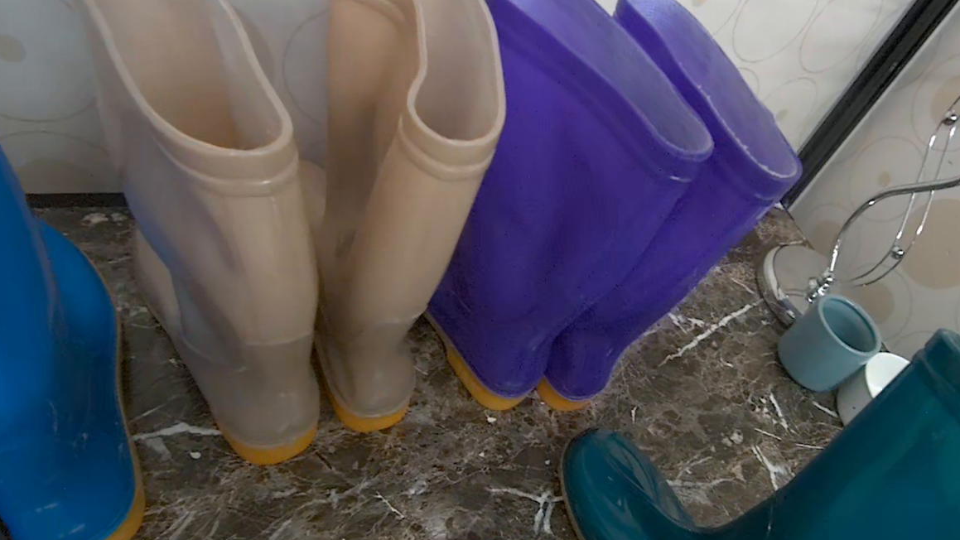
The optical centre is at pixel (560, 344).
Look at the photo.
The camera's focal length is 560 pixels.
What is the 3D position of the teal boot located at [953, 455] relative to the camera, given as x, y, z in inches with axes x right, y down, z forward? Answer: (7.0, 1.8, 9.8)
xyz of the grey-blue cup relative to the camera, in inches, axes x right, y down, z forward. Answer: (10.9, -0.4, 22.0)
